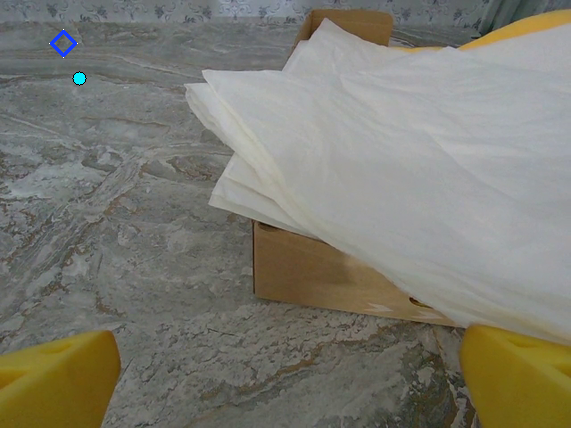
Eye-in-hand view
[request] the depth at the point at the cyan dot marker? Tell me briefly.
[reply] It's roughly 29 cm from the lens.
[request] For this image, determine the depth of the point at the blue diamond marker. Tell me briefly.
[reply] Approximately 33 cm.
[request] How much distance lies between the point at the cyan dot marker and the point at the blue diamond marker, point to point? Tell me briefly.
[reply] Just about 7 cm.
